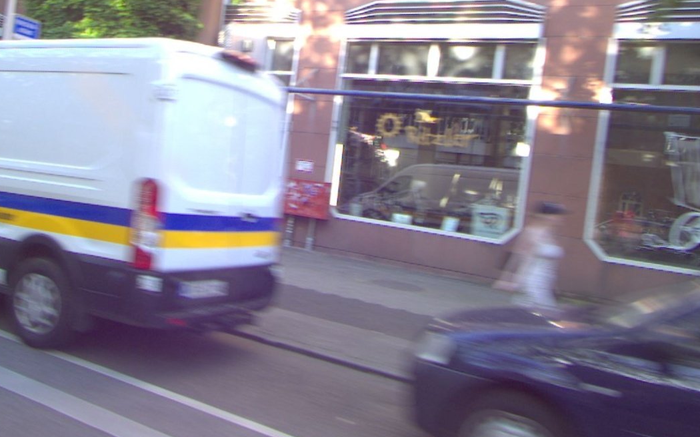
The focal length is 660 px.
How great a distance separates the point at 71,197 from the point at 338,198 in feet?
32.0

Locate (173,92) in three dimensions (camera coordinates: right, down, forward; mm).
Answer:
(-1272, -872, 4580)

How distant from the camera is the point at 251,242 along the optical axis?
5.57m

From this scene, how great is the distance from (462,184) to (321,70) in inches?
302

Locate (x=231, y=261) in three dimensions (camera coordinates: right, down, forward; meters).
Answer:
(-0.96, 0.34, 5.28)

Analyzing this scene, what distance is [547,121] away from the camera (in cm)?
1229

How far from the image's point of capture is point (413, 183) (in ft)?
61.8

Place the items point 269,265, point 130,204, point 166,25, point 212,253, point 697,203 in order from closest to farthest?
1. point 130,204
2. point 212,253
3. point 269,265
4. point 697,203
5. point 166,25

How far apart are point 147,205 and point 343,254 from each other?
944cm

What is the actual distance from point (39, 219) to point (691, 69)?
1297 centimetres

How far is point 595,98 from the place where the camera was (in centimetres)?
1198

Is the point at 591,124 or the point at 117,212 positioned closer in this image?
the point at 117,212

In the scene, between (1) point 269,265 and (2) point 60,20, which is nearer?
(1) point 269,265

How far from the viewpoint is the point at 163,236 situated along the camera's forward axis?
4.59 m

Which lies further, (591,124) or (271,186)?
(591,124)

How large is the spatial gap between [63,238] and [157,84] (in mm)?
1375

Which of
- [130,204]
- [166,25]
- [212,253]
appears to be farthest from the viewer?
[166,25]

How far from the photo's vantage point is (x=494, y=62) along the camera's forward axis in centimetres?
1521

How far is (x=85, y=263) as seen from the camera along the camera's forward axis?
4.62m

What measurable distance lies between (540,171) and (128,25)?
863cm

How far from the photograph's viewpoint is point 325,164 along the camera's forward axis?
14044mm

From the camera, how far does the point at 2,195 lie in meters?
5.09

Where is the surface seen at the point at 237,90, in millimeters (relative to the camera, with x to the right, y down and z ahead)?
(-927, -1007, 5260)
